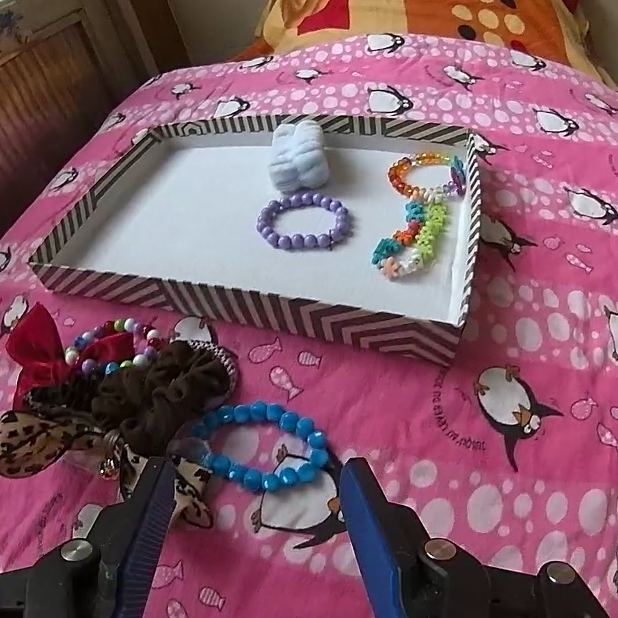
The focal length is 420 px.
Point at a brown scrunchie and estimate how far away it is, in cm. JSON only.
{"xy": [145, 402], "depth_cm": 21.7}
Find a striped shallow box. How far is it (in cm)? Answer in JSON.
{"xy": [350, 325], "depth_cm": 21.7}
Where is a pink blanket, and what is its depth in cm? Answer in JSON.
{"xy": [605, 424], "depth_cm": 16.9}
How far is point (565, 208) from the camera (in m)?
0.258
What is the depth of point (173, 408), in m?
0.208
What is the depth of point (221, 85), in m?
0.499
